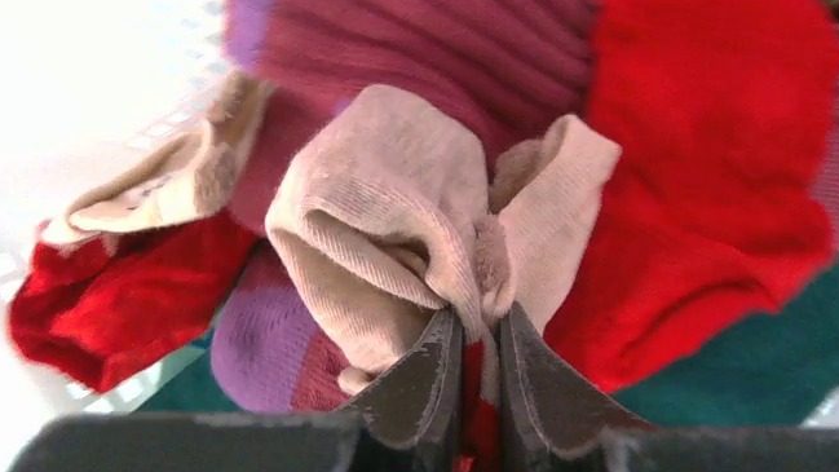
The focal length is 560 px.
> To get the clipped red sock at (718, 51) out of the picture by the longest sideways route, do I slide it left or right?
left
> Would taping a card over the left half of the image leave the white basket at (74, 57) mostly uncovered?
no
